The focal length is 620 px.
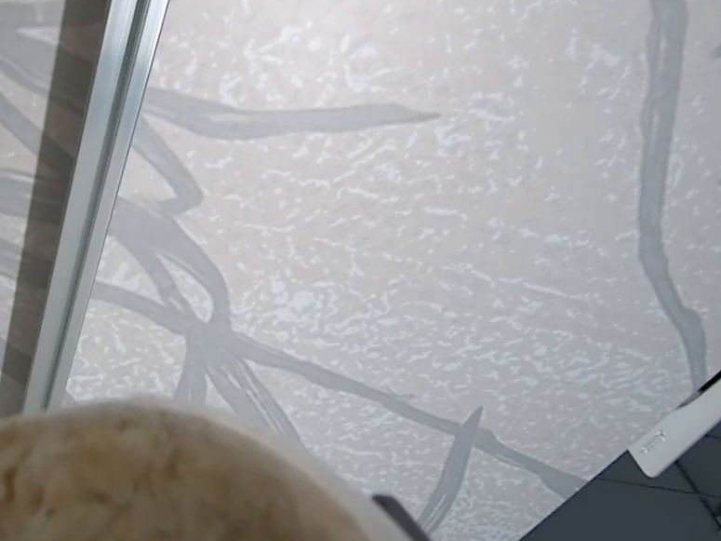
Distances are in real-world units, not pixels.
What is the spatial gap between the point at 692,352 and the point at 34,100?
574 millimetres

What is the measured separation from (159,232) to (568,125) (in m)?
0.278

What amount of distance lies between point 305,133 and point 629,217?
248 millimetres

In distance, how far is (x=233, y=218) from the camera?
445 millimetres

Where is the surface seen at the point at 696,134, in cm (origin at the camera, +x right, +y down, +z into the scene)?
(20.6, -8.9, 49.5)

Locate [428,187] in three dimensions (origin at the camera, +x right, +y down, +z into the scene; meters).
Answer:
(0.042, -0.056, 0.472)

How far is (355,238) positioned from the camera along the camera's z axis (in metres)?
0.488

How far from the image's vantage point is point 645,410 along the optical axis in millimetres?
707

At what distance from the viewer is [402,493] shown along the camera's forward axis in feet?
2.424

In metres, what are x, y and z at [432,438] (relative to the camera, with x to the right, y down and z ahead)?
(0.056, 0.144, 0.681)

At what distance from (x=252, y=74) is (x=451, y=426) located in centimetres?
40.9

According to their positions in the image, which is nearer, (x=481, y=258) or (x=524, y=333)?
(x=481, y=258)

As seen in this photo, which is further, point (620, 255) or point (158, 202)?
point (620, 255)

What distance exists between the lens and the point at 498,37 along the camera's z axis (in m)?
0.406

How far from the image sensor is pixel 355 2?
14.32 inches

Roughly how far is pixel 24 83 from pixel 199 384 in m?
0.307

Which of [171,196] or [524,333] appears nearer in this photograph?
[171,196]

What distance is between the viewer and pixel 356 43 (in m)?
0.381

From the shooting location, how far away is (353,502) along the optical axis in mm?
82

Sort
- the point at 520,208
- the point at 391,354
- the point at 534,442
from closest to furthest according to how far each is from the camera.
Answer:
the point at 520,208, the point at 391,354, the point at 534,442

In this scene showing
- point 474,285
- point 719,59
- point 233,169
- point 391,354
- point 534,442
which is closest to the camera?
point 233,169

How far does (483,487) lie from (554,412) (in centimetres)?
12.3

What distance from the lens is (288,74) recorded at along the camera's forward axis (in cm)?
38.2
